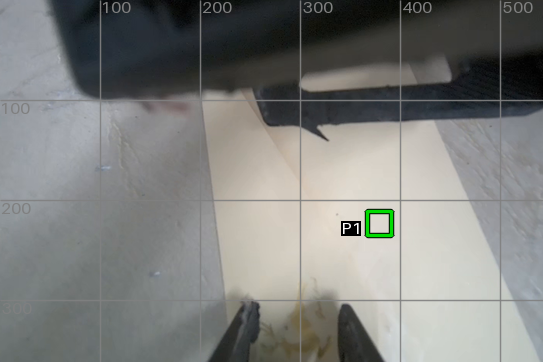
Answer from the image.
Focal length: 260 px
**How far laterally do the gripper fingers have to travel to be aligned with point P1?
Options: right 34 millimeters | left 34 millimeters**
right 34 millimeters

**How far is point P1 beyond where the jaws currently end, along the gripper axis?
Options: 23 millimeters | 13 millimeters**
23 millimeters

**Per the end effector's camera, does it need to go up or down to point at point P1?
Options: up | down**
up

